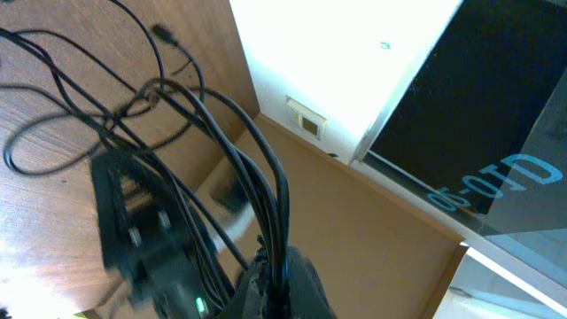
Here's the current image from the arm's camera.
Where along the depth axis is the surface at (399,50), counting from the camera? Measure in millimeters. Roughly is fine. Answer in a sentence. The camera is separated from the surface at (399,50) by 432 mm.
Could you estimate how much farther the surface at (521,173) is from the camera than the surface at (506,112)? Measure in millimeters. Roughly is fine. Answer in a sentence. Behind the surface at (506,112), at a greater camera distance, sits the surface at (521,173), by 93 mm.
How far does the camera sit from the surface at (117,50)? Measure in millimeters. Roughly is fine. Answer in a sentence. The distance between the lens and the surface at (117,50) is 446 mm.
